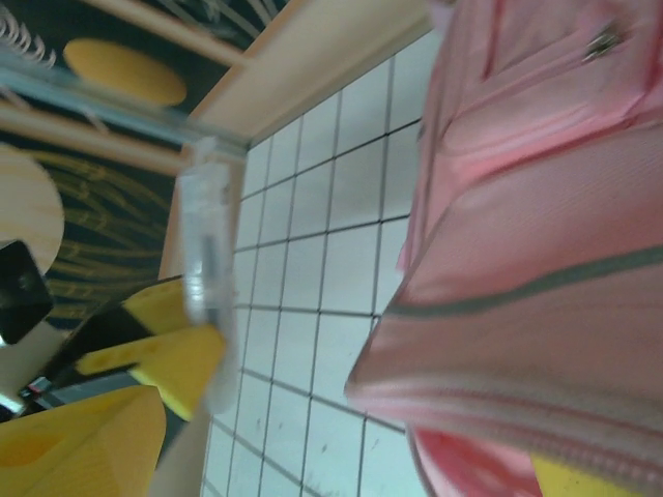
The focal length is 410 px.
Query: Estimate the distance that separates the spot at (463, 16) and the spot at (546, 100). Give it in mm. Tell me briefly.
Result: I'd say 119mm.
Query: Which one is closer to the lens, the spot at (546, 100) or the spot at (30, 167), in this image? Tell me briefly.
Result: The nearer one is the spot at (546, 100).
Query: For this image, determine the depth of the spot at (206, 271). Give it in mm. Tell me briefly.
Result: Looks like 187mm.
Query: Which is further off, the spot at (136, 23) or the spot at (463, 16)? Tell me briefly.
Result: I think the spot at (136, 23).
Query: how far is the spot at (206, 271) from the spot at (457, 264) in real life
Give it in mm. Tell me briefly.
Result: My estimate is 124mm.
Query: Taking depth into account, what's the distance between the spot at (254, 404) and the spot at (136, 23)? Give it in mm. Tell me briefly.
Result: Best guess: 543mm.
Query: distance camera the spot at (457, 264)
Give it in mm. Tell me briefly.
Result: Roughly 211mm.
